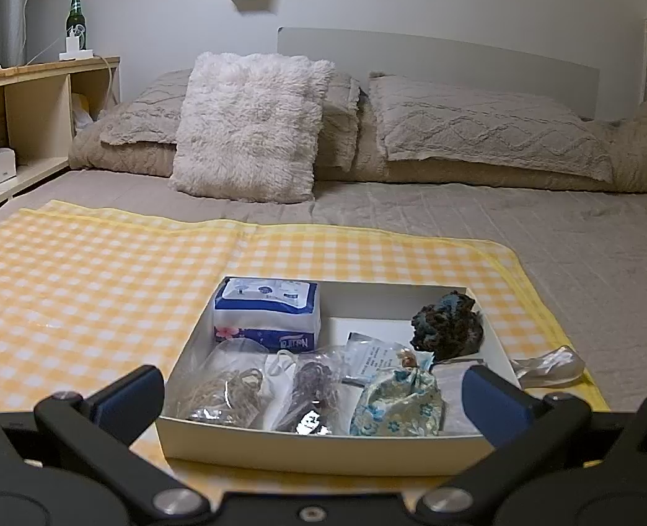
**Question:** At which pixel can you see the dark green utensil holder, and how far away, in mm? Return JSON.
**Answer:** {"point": null, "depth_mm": null}

**Question:** Point to a fluffy white cushion. Return JSON.
**Answer:** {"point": [251, 125]}

**Question:** i need the depth for the surface at <411, 5>
In mm, please. Roughly is fine. Return JSON.
**Answer:** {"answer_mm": 1321}

**Question:** Under 730 millimeters from the camera, the blue tissue pack? Return JSON.
**Answer:** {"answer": true}

**Question:** Say which is nearer to the lens: the surface at <403, 314> or the floral drawstring pouch. Return JSON.
**Answer:** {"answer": "floral drawstring pouch"}

**Question:** Is there a yellow checked cloth in view? Return JSON.
**Answer:** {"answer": true}

